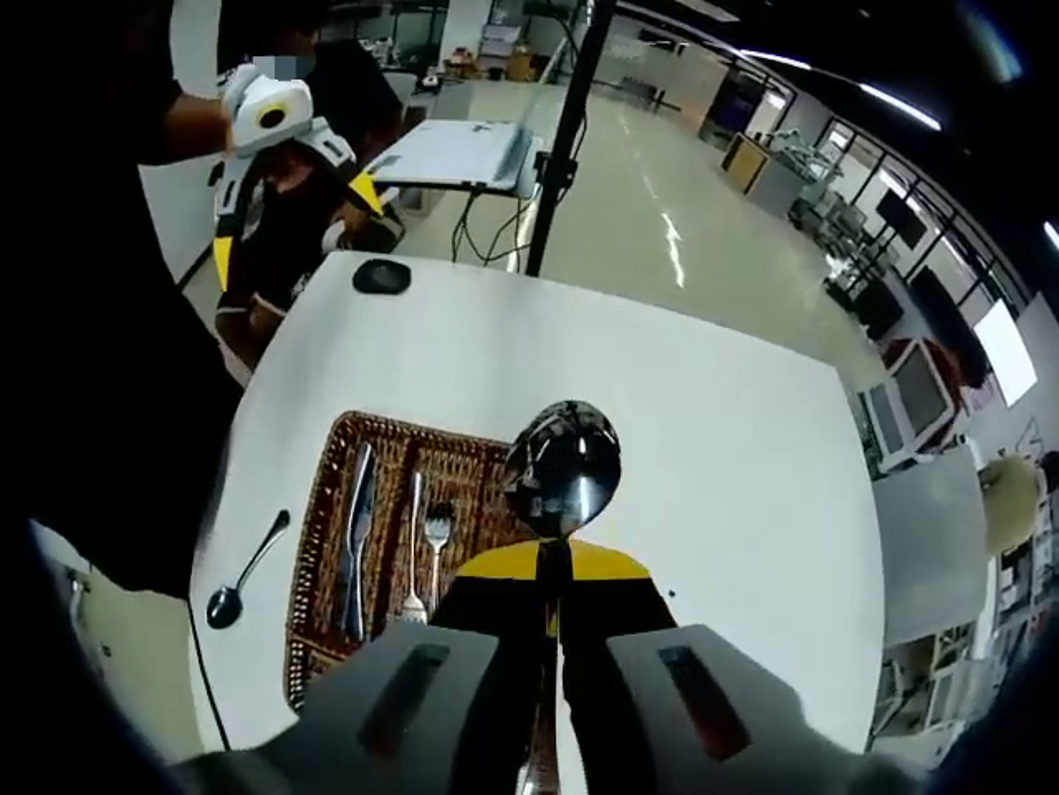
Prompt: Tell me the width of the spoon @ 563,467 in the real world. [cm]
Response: Roughly 5.3 centimeters.

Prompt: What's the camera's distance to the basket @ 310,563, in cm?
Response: 26.2 centimeters, roughly.

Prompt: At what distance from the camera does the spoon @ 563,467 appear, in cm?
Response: Roughly 12.5 centimeters.

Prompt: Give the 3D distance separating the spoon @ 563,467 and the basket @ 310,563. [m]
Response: Just about 0.325 meters.

